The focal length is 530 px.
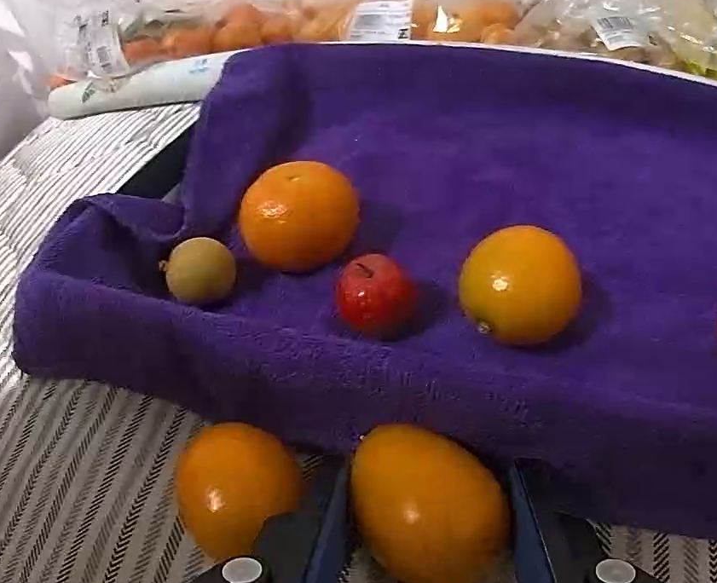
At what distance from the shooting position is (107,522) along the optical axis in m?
0.130

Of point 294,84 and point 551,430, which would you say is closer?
point 551,430

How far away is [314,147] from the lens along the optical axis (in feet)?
0.824

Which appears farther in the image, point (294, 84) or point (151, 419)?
point (294, 84)

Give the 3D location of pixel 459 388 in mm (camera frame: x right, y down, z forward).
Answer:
(20, 20, 105)

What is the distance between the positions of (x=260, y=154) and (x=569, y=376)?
0.167 m

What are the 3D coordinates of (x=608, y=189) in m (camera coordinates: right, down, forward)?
(0.103, -0.045, 0.199)

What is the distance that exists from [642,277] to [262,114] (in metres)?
0.185

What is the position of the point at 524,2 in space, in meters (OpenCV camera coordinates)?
(0.108, -0.205, 0.315)

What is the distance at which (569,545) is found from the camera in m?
0.078

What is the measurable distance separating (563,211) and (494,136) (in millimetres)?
66

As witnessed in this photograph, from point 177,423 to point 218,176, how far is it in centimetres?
11.0

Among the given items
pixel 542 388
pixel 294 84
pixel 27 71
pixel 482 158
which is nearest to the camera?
pixel 542 388

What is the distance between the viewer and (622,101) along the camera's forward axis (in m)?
0.225

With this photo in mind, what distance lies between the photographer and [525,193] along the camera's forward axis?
203mm

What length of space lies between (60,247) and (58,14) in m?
0.284

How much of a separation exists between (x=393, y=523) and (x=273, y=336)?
0.166ft

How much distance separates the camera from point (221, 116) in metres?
0.233

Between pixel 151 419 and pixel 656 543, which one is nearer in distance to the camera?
pixel 656 543

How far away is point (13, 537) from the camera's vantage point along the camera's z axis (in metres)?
0.129

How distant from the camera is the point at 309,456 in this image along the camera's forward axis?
136 mm

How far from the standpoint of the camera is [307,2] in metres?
0.381

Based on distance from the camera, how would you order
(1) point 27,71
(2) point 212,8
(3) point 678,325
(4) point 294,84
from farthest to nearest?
(1) point 27,71, (2) point 212,8, (4) point 294,84, (3) point 678,325
